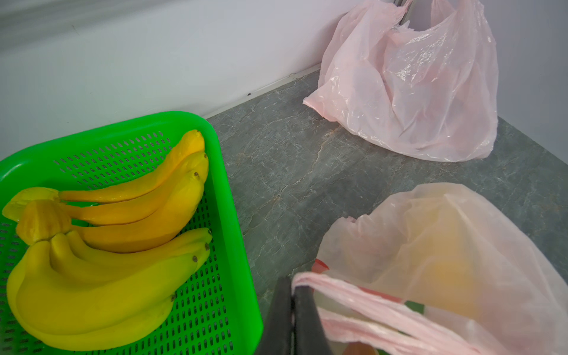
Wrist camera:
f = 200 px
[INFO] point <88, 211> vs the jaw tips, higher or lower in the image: Higher.
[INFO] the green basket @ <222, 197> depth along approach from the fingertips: 11cm.
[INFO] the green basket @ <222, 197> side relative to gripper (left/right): Left.
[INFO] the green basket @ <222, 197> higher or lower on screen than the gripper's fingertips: Higher.
